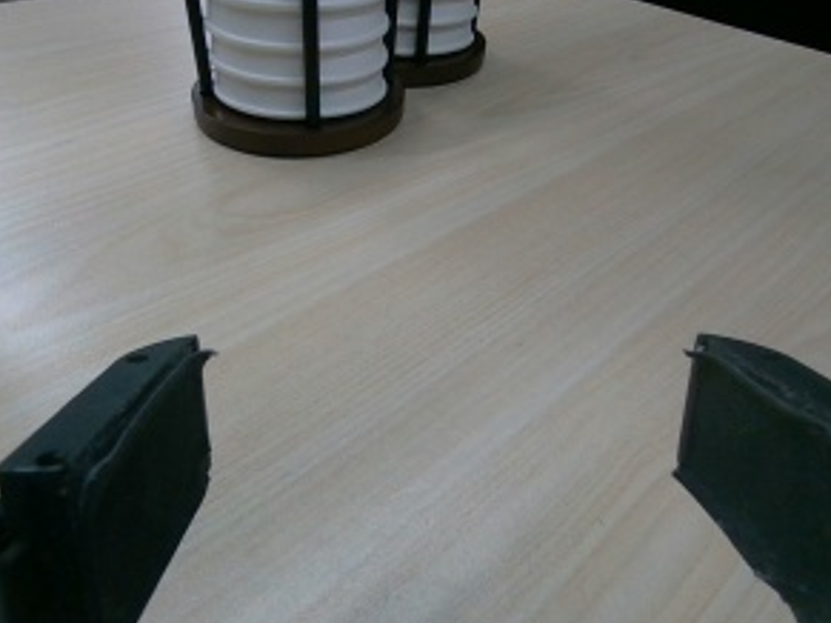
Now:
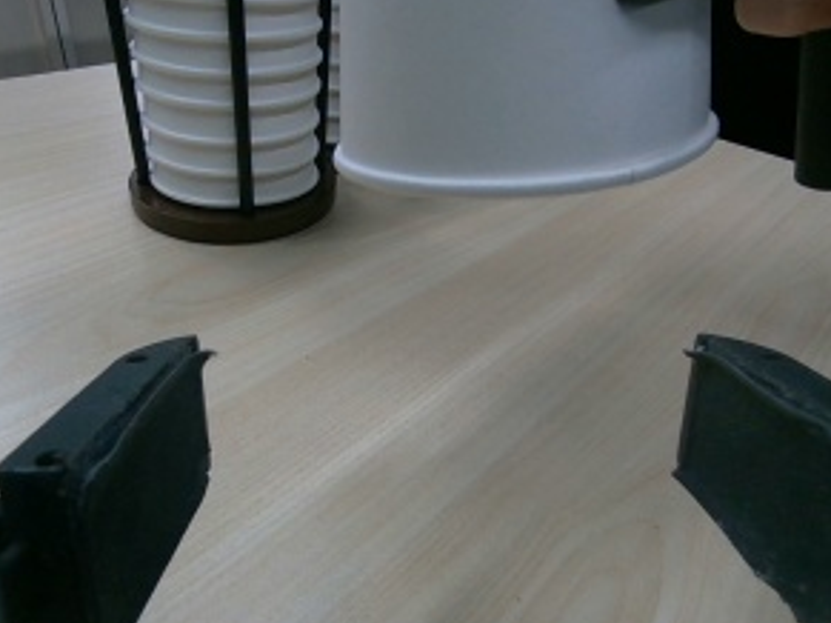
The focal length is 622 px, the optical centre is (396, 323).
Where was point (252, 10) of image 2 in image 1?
out of view
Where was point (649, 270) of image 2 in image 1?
[744, 191]
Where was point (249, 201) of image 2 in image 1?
[315, 113]
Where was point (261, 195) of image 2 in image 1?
[327, 106]
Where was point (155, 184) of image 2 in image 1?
[219, 95]
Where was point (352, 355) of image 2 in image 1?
[424, 272]
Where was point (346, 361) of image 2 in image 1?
[418, 277]
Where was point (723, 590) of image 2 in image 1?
hidden
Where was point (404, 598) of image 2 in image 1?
[481, 515]
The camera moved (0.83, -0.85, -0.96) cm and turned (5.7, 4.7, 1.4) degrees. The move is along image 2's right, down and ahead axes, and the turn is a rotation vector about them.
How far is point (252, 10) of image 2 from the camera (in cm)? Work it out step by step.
In image 1: out of view, so can't triangulate
Depth ≈ 24.7 cm
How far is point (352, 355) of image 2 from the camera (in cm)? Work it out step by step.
In image 1: (424, 272)
Lens distortion: small
With the camera's turn undone = (424, 272) rotated by (-5.7, -4.7, -1.4) degrees = (372, 334)
Shift in y = 334 − 355 = -21 px
Pixels from centre = 334 − 323 = 11 px
Depth = (focal length × move down − pixels from centre × move ahead) ÷ shift = (622 × (-0.85) − 11 × (-0.96)) ÷ (-21) = (-528.7 − (-10.56)) ÷ (-21) = -518.14 ÷ (-21) = 24.7 cm
